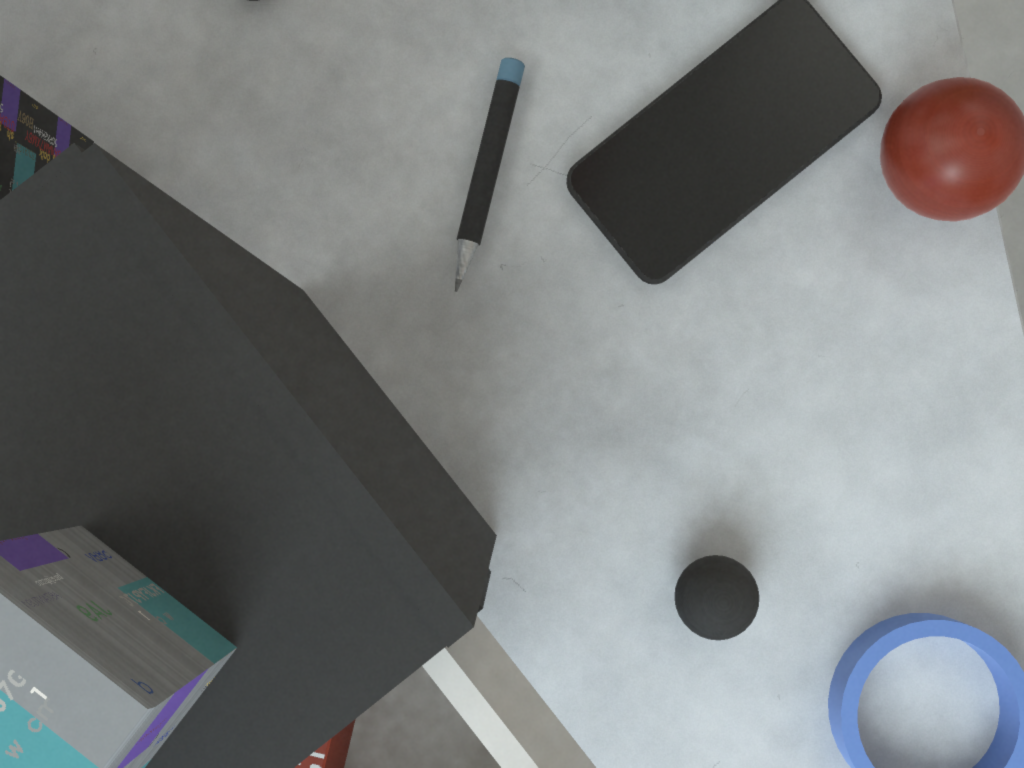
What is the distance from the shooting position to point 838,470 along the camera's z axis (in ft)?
1.95

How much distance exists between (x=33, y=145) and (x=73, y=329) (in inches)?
10.52

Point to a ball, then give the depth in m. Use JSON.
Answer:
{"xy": [954, 149], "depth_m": 0.537}

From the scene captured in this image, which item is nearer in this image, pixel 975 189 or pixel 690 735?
pixel 975 189

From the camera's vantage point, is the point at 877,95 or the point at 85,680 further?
the point at 877,95

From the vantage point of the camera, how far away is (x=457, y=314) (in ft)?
1.97

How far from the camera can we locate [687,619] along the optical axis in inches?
22.17

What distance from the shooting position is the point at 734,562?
0.57m

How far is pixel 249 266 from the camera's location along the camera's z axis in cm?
43.8

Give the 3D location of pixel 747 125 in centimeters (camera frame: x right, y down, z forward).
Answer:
(11.6, -12.8, 59.5)

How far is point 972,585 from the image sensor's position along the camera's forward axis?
0.59 metres

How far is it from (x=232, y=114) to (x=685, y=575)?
319 millimetres

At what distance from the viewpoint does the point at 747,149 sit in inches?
23.40

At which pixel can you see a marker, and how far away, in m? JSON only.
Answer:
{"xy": [487, 163], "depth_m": 0.591}

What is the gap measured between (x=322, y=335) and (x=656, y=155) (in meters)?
0.20

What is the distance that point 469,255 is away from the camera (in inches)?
23.29

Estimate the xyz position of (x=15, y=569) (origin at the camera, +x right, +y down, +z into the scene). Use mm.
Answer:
(-101, 38, 245)

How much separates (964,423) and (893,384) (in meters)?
0.04

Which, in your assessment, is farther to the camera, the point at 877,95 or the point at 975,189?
the point at 877,95
